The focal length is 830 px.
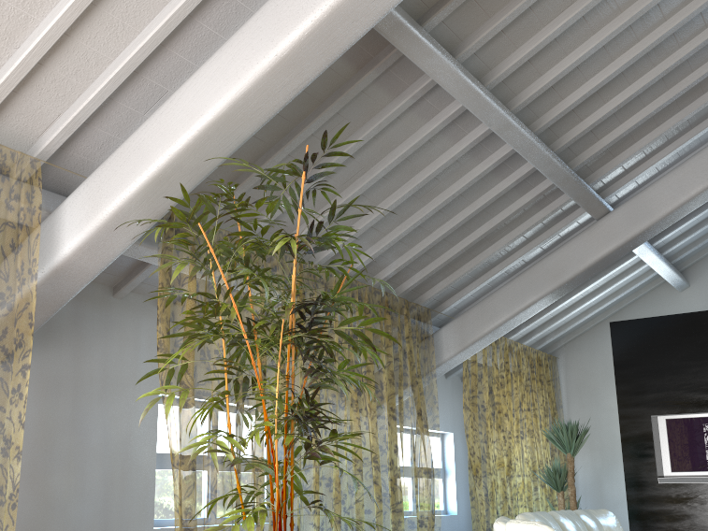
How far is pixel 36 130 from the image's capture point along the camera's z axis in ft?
13.8

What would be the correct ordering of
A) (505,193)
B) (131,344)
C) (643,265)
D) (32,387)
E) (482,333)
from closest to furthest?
(32,387), (131,344), (505,193), (482,333), (643,265)

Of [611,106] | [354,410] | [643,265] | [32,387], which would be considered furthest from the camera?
[354,410]

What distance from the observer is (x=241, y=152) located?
5033 mm

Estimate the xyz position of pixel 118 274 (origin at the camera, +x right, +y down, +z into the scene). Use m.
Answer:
(-1.59, 0.06, 5.52)

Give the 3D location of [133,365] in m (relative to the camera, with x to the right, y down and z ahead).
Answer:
(-1.53, 0.70, 5.67)

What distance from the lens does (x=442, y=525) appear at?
916 cm

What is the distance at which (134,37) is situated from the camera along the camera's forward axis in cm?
400

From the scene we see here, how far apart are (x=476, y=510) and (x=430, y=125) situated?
11923 mm

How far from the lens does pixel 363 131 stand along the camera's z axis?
5.30m

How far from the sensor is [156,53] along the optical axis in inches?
163

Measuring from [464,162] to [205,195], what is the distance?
3.06 meters

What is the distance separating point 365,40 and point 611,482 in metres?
7.11

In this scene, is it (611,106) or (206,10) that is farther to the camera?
(611,106)

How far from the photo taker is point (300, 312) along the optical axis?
364 centimetres

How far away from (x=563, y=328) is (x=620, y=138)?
382cm

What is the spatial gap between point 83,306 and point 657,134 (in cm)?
471

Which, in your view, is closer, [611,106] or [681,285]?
[611,106]

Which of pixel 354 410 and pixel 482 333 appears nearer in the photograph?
pixel 482 333

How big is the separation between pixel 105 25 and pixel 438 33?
196 cm

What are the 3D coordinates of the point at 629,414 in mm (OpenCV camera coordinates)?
(2720, 1477, 8335)

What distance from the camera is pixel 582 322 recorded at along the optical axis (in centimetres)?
1027

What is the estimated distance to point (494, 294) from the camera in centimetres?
765
